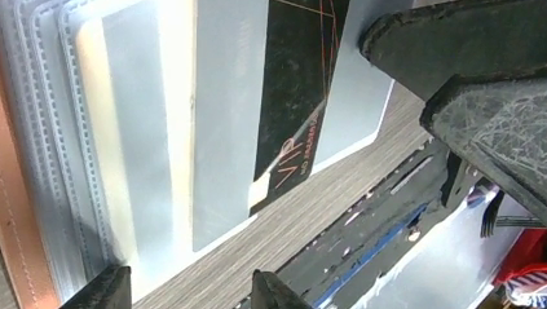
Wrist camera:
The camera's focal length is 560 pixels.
Q1. Let me know the depth of the spot at (329, 190). Measure in millimeters.
A1. Approx. 248 mm

Q2. Let me know the depth of the spot at (334, 182). Measure in millimeters.
A2. Approx. 247 mm

Q3. Let me know the depth of the spot at (79, 263). Measure in millimeters.
A3. Approx. 132 mm

